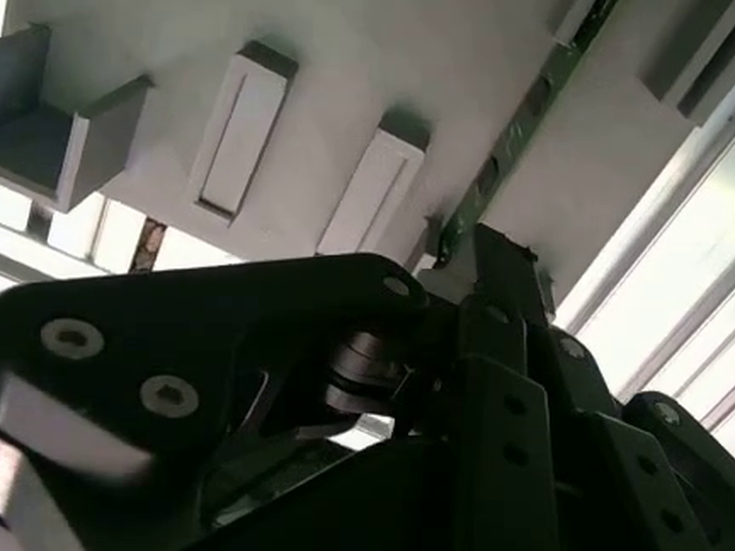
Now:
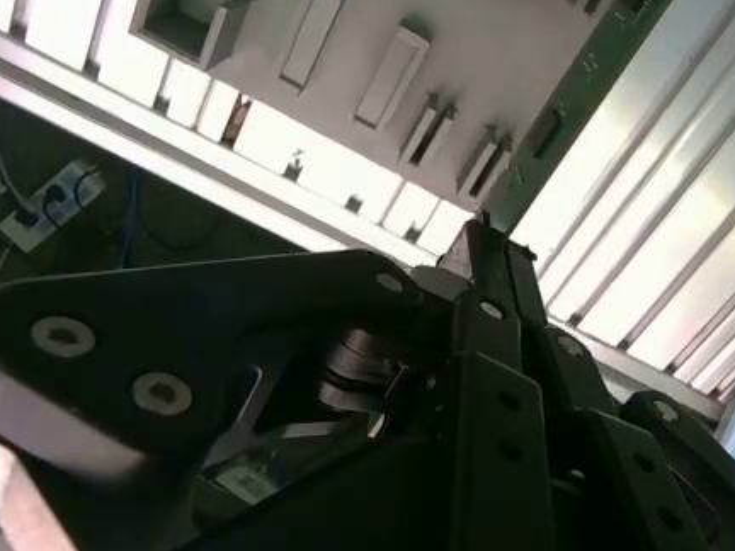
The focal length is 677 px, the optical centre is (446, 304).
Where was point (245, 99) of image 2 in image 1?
[158, 221]
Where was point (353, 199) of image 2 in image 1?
hidden
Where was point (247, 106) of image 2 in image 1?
[162, 228]
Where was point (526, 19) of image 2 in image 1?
[577, 115]
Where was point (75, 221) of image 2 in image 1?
hidden
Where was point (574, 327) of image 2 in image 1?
hidden
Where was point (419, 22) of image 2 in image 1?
[408, 123]
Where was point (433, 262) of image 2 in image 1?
hidden
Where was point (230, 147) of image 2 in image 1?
hidden
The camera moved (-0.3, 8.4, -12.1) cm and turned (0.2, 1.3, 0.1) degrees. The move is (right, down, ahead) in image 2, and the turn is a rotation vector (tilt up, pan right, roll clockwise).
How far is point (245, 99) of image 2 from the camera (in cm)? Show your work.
Same point in image 1: (158, 221)
Lens distortion: small
Corrected for the turn = (158, 221) rotated by (-0.2, -1.3, -0.1) degrees = (140, 223)
Shift in y = 223 − 99 = 124 px
Pixels from centre = 223 − 304 = -81 px
Depth = (focal length × move down − pixels from centre × move ahead) ÷ shift = (677 × 8.4 − (-81) × (-12.1)) ÷ 124 = (5686.8 − 980.1) ÷ 124 = 4706.7 ÷ 124 = 38.0 cm
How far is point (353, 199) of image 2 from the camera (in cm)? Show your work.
Same point in image 1: hidden, so can't triangulate
Estimated depth ≈ 40.3 cm
